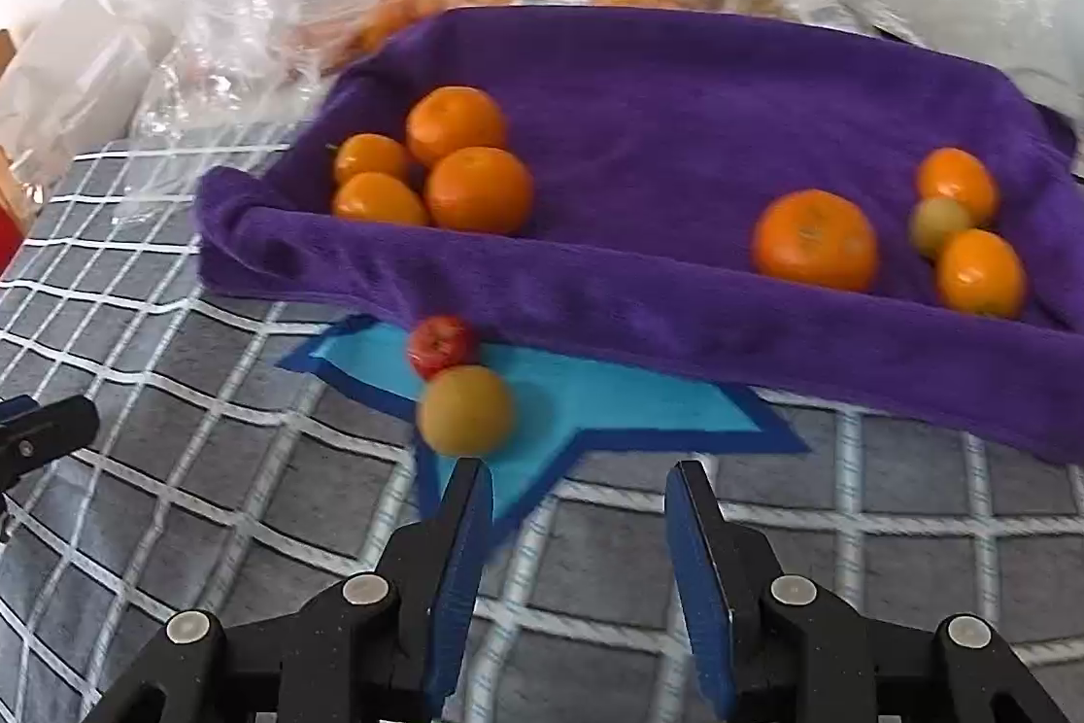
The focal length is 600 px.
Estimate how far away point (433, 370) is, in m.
0.178
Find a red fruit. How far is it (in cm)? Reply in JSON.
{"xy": [442, 346], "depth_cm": 17.7}
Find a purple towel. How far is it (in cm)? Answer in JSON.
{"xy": [702, 111], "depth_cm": 27.8}
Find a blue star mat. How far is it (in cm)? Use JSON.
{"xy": [615, 412], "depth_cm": 17.7}
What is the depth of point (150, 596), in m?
0.138
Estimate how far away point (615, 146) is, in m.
0.262
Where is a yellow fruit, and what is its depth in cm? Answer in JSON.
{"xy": [466, 409], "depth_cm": 15.9}
